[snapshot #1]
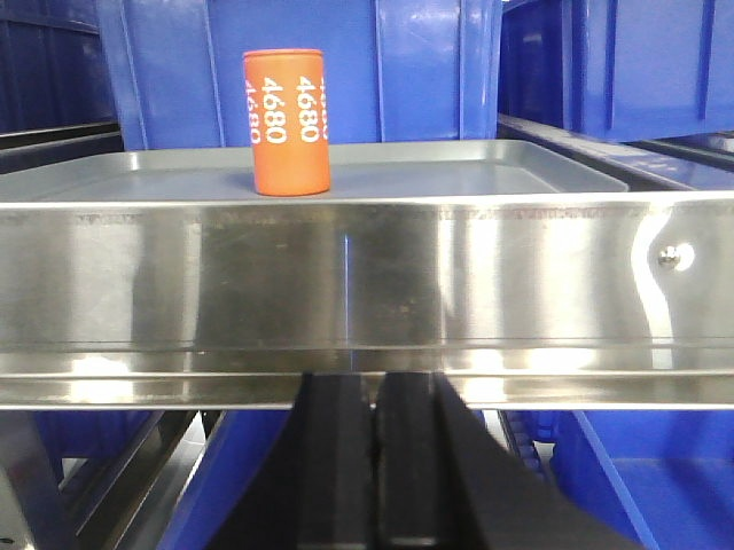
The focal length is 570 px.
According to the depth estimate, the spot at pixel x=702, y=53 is 58.7 cm from the camera.
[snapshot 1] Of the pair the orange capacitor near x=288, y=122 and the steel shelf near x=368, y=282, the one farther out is the orange capacitor.
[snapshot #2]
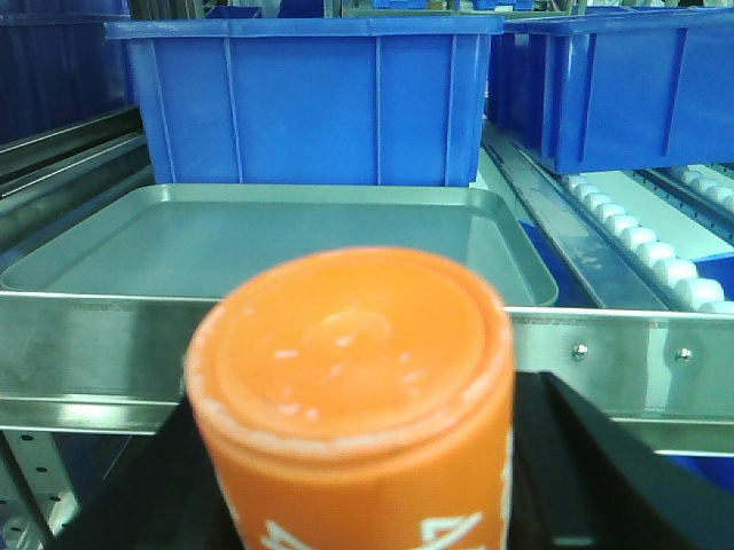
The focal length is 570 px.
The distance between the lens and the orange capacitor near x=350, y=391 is 7.3 cm.
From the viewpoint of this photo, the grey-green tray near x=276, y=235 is 48.4 cm away.
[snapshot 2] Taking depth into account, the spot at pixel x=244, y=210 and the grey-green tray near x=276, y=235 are 7.3 cm apart.
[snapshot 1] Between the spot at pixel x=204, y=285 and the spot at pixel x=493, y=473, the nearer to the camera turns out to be the spot at pixel x=493, y=473.
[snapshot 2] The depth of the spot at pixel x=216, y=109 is 55.2 cm.
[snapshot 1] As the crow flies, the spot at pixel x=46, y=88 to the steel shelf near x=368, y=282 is 73.9 cm.
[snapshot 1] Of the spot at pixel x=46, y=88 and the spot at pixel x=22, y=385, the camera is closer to the spot at pixel x=22, y=385.
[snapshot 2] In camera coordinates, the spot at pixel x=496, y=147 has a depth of 73.5 cm.
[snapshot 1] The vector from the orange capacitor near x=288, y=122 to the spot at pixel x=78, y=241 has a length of 13.4 cm.
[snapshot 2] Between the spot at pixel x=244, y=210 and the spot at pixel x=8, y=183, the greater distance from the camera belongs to the spot at pixel x=8, y=183.
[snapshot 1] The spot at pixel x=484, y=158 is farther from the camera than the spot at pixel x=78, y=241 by 25.4 cm.
